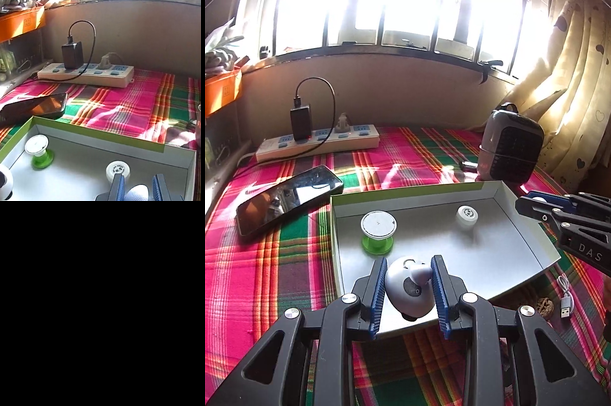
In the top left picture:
(1) Estimate the distance from the camera to pixel x=57, y=167. No need to be exact. Tell me briefly.
Solution: About 9 inches from the camera.
(2) Find the depth of pixel x=72, y=122. No need to be exact. Tell me briefly.
Solution: Pixel x=72, y=122 sits about 12 inches away.
(3) Determine whether pixel x=159, y=107 is located at a distance greater than 5.2 inches from the camera.
Solution: Yes.
(4) I need the actual distance from pixel x=68, y=91 to pixel x=57, y=167, not the on-screen one. No need to be exact. Tell me briefly.
Solution: 9 inches or so.
(5) please estimate depth for pixel x=68, y=91
No need to be exact. Tell me briefly.
Solution: Pixel x=68, y=91 sits about 16 inches away.
(6) Which object has the greater depth, pixel x=139, y=193 or pixel x=134, y=147? Tell me briefly.
Solution: pixel x=134, y=147
